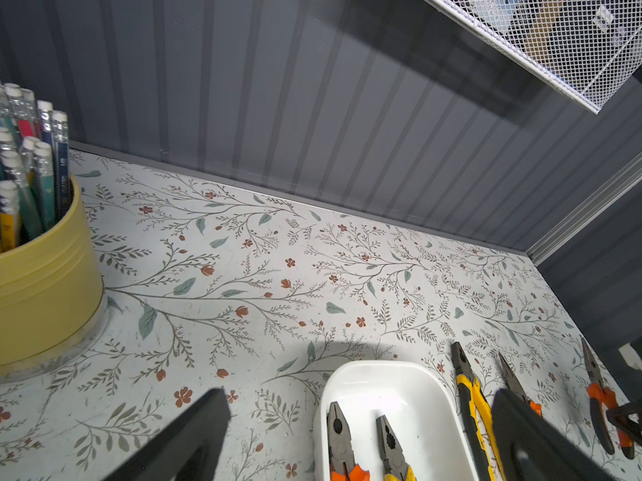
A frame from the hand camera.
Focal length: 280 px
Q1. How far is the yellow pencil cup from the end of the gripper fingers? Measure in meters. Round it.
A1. 0.24 m

